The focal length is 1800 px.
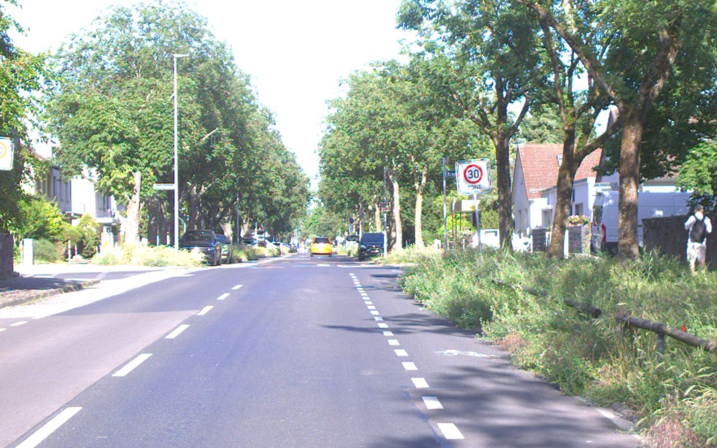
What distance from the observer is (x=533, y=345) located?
1919 centimetres

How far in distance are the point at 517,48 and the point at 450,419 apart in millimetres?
28531

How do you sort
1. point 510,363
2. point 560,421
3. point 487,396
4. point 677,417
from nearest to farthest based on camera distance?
point 677,417
point 560,421
point 487,396
point 510,363

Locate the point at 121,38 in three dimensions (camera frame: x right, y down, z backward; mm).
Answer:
(-10423, -8097, -79090)

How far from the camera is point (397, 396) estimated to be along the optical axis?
50.4 feet

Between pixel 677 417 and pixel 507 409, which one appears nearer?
pixel 677 417

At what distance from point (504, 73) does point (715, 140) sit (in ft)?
20.6

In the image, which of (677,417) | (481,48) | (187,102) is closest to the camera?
(677,417)

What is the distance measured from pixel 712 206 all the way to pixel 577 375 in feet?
110

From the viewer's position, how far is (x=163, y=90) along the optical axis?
254ft

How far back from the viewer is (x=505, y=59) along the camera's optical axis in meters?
41.6

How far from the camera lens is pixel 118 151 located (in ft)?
239

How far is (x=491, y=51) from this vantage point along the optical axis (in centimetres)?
4943

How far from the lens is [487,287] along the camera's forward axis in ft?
97.1

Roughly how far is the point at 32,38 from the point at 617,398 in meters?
25.4

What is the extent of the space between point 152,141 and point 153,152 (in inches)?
18.4

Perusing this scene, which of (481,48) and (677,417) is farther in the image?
(481,48)

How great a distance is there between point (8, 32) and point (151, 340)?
18114 mm

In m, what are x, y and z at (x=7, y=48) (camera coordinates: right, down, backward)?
(-7.46, -3.72, -38.14)

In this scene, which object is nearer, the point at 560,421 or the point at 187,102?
the point at 560,421

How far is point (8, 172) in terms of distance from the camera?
132 ft

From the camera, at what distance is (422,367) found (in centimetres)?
1861

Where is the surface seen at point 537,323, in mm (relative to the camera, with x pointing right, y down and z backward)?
(2165, 1204, -21834)
